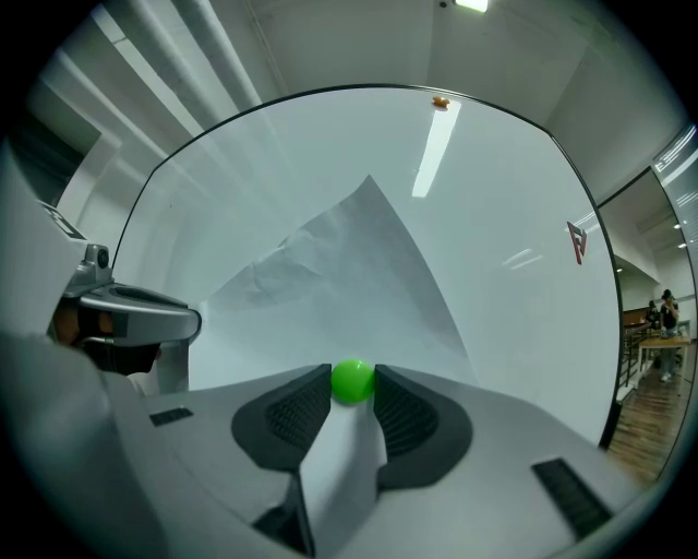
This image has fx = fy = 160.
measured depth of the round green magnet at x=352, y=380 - 10.5 cm
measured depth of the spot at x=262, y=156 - 17.2 cm
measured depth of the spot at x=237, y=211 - 15.2 cm
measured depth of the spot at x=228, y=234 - 14.6 cm
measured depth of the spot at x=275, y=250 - 13.3 cm
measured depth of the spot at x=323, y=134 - 16.8 cm
